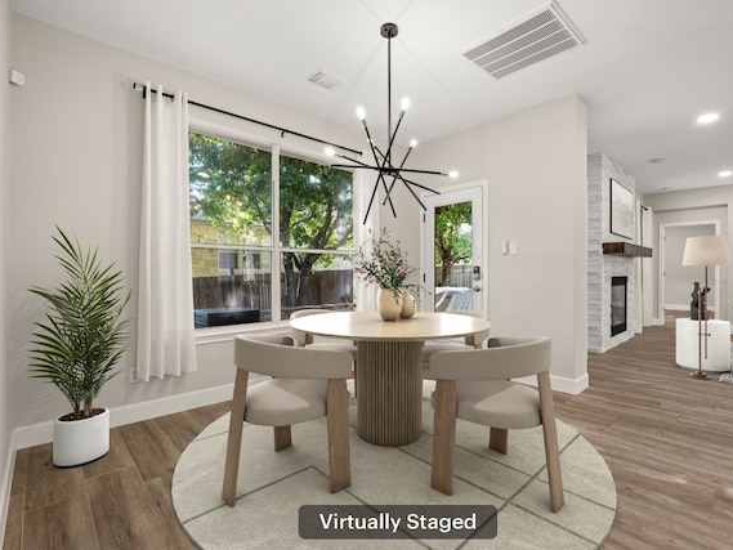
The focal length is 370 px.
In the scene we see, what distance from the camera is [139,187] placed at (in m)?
2.78

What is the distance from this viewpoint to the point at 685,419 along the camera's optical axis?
266 cm

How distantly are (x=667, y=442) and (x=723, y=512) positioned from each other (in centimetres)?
75

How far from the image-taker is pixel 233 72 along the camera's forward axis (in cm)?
305

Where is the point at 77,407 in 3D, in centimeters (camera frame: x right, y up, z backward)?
(-168, -77, -219)

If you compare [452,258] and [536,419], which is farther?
[452,258]

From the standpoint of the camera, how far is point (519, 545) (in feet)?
4.66

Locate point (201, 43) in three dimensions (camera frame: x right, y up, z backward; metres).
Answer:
(-1.18, 1.66, -2.66)

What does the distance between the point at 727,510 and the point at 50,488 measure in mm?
3251

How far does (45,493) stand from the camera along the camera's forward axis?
1.85 m

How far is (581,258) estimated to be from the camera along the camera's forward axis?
11.1 ft

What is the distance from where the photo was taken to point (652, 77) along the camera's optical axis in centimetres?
299

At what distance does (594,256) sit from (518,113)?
2.46 meters

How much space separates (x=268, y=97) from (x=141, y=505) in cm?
323

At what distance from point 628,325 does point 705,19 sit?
4945mm

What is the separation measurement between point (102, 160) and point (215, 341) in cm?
159

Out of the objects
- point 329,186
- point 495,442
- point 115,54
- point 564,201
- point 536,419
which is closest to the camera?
point 536,419

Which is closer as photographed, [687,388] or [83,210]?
[83,210]

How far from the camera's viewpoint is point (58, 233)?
2455 millimetres

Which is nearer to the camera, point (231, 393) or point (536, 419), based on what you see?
point (536, 419)

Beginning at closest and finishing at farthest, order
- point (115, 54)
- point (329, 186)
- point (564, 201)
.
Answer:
point (115, 54) < point (564, 201) < point (329, 186)

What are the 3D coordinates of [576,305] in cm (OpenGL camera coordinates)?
(193, -28, -330)

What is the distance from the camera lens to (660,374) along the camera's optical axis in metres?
3.88
